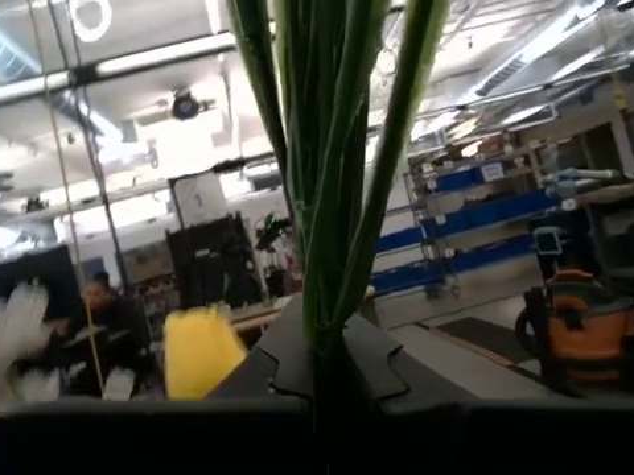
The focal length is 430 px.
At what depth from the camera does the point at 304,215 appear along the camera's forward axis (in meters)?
0.088

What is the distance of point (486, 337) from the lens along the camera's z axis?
12.241 ft

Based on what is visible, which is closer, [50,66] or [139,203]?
[50,66]

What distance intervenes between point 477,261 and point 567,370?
2800mm

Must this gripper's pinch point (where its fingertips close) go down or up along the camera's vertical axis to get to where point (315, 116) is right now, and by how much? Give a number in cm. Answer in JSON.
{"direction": "up", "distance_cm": 4.4}

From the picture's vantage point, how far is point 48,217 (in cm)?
443.8

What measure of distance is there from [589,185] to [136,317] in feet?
11.963

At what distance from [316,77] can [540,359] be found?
3075 millimetres

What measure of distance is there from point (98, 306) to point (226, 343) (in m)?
2.873

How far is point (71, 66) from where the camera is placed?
2889mm

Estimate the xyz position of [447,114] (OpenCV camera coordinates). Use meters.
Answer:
(1.607, -1.537, 5.463)

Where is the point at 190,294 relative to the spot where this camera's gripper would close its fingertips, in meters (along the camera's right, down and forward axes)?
(-0.817, 0.351, 2.589)

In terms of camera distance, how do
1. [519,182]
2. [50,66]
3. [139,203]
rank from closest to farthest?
[50,66], [139,203], [519,182]

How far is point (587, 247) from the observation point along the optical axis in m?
3.575

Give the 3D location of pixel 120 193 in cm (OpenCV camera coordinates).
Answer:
(-190.2, -42.9, 400.0)

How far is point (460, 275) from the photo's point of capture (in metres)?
5.268

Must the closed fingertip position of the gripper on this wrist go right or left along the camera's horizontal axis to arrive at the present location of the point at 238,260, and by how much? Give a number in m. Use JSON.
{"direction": "left", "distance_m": 0.513}

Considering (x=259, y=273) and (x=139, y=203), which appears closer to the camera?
(x=259, y=273)

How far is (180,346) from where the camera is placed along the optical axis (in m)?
0.156

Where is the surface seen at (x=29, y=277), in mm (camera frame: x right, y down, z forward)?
(-1636, 230, 2297)

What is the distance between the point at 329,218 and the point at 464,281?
5520mm

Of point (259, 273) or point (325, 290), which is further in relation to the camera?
point (259, 273)

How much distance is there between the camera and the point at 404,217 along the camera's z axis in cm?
528.9

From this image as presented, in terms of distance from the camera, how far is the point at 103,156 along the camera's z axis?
3885 millimetres

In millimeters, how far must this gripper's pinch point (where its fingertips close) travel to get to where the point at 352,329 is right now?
27

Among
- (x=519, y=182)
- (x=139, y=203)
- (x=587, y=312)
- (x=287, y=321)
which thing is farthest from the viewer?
(x=519, y=182)

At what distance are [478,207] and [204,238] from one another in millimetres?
3749
